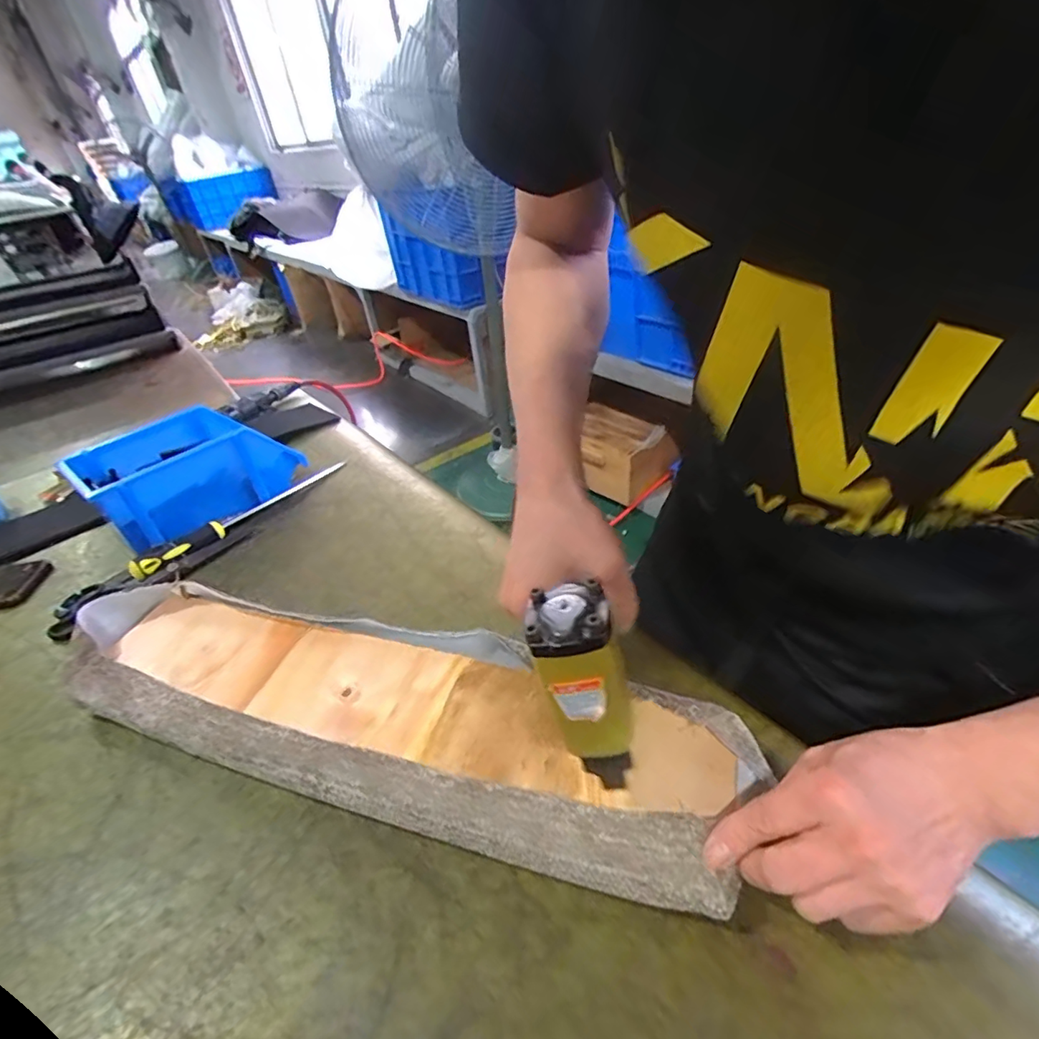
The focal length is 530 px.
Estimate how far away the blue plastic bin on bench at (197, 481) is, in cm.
70.9
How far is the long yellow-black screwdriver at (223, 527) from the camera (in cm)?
70.5
